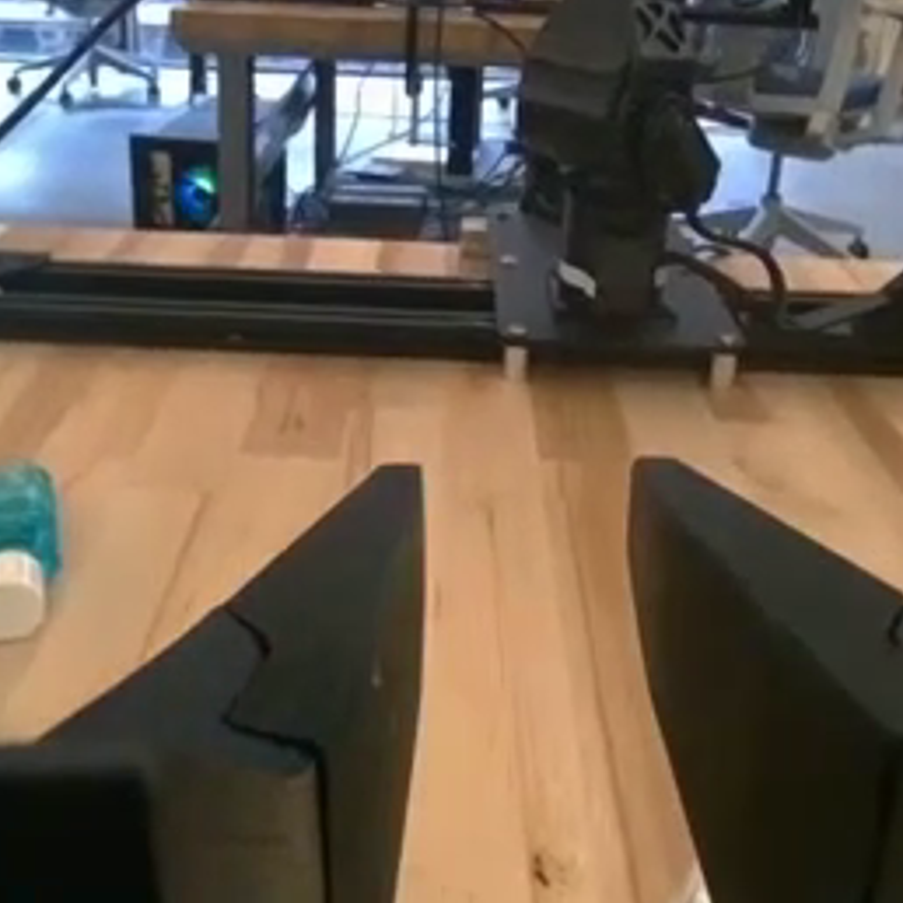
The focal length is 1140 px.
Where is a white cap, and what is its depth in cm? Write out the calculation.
Location: (12, 579)
Endpoints: (8, 551), (8, 638)
Span in the image = 638 − 551 = 87 px
Actual span ≈ 2.9 cm
Depth = focal length × actual span ÷ span in the image = 1140 × 2.9 ÷ 87 = 38.0 cm
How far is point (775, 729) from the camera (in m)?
0.07
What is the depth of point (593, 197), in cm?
58.1
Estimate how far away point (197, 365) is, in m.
0.58
